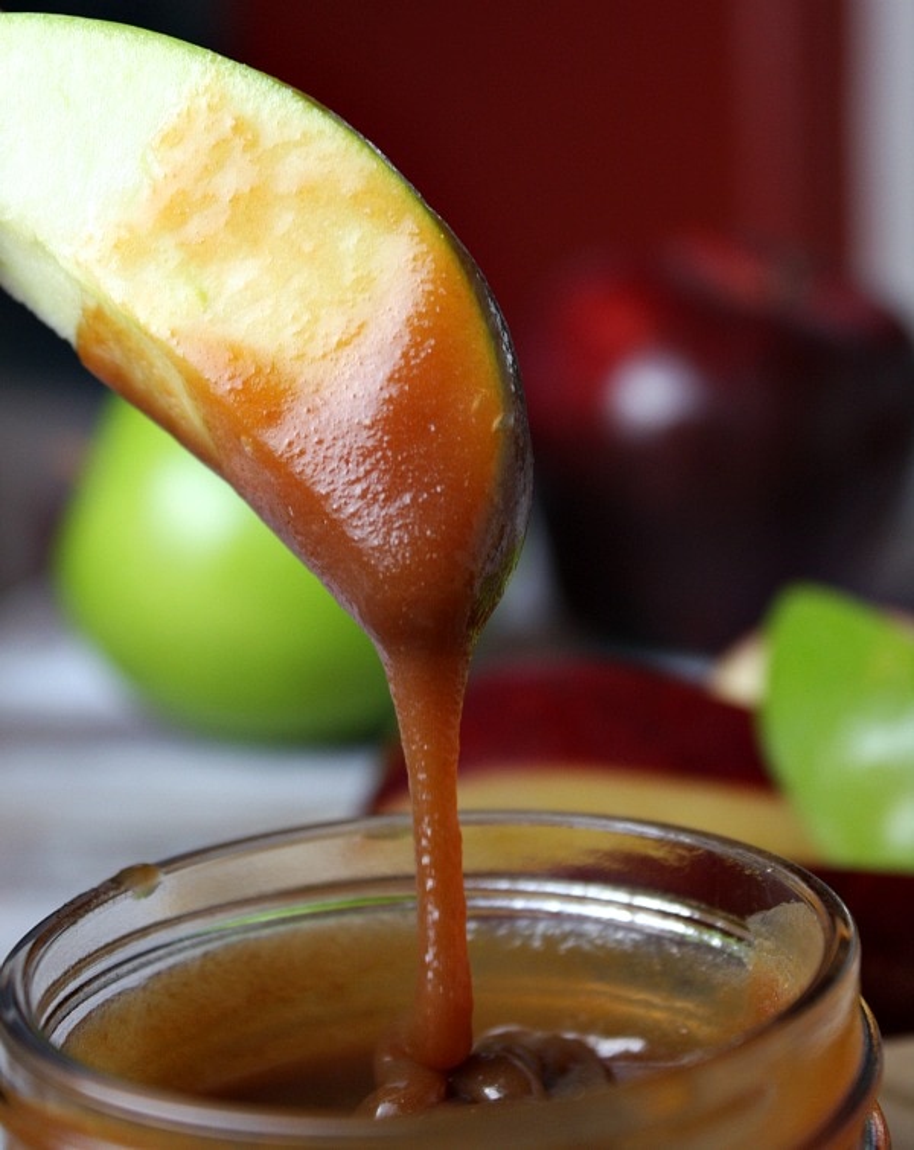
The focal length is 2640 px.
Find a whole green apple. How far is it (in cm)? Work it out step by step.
Pixel: (206, 599)
Edge pixels: (84, 474), (364, 736)
Size in the image = sqrt((364 - 84)^2 + (736 - 474)^2) = 383 px
True size ≈ 6.4 cm
Depth = focal length * true size / size in the image = 2640 * 6.4 / 383 = 44.1 cm
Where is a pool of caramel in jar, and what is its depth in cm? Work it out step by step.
Pixel: (363, 983)
Edge pixels: (64, 1044), (771, 995)
Size in the image = sqrt((771 - 64)^2 + (1044 - 995)^2) = 709 px
True size ≈ 6.1 cm
Depth = focal length * true size / size in the image = 2640 * 6.1 / 709 = 22.7 cm
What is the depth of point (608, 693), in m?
0.38
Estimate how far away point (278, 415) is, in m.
0.21
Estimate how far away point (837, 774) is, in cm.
33.2
